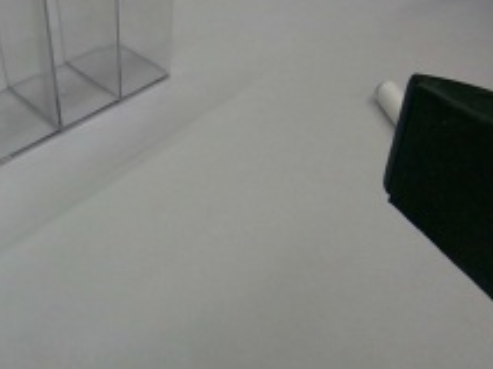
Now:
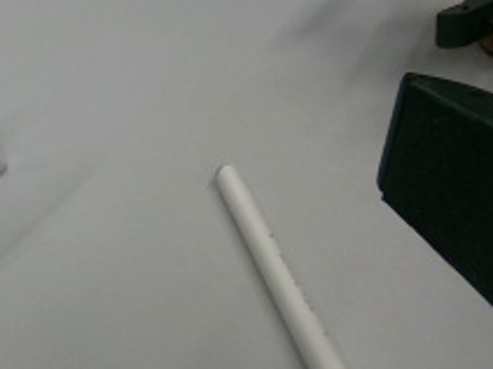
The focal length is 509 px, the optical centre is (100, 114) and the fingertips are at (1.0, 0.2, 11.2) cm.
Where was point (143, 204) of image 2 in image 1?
[301, 109]
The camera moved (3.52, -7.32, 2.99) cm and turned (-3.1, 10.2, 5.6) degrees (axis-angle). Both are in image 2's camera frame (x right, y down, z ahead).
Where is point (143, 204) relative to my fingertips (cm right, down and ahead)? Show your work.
In image 1: (301, 109)
Lens distortion: small
Corrected for the turn = (301, 109) rotated by (3.1, -10.2, -5.6) degrees = (200, 68)
Parallax in y = 68 - 204 = -136 px
Pixels from centre = 68 - 114 = -46 px
Depth = (focal length * move down - pixels from centre * move ahead) / parallax = (509 * (-7.32) - (-46) * 2.99) / (-136) = (-3725.88 - (-137.54)) / (-136) = -3588.34 / (-136) = 26.4 cm
Right of the camera = (x - centre x) * depth / focal length = (143 - 100) * 26.4 / 509 = 2.2 cm
Down from the camera = (y - centre y) * depth / focal length = (204 - 114) * 26.4 / 509 = 4.7 cm
From the fingertips = (right, down, depth) - fingertips = (2.2, 4.7, 26.4) - (1.0, 0.2, 11.2) = (1.2, 4.5, 15.2) cm
Between the fingers? no
